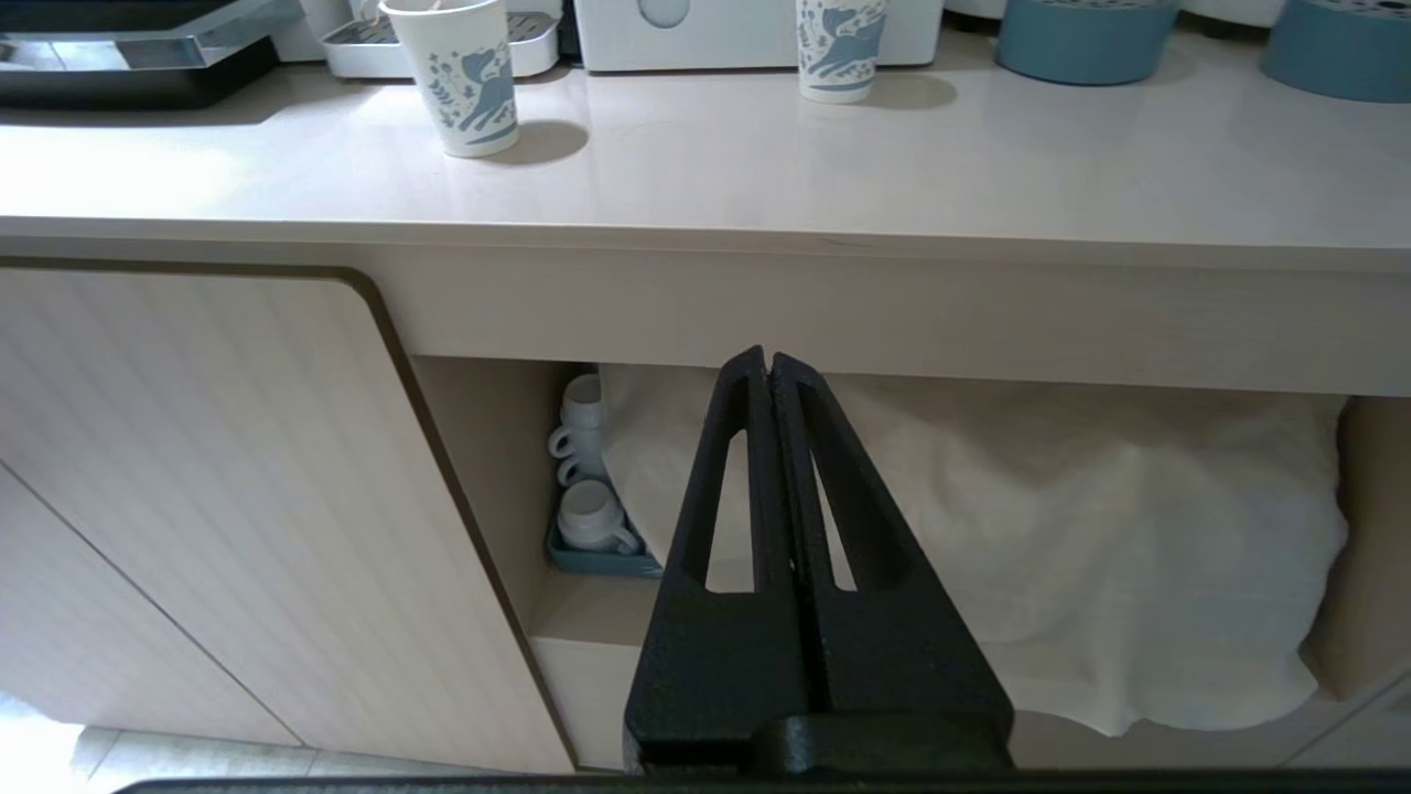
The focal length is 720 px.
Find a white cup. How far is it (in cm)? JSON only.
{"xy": [595, 530], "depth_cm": 77.9}
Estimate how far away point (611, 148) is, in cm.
47.7
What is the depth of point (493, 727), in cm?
89.7
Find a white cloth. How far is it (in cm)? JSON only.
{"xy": [1119, 508], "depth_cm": 64.5}
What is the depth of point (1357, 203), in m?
0.394
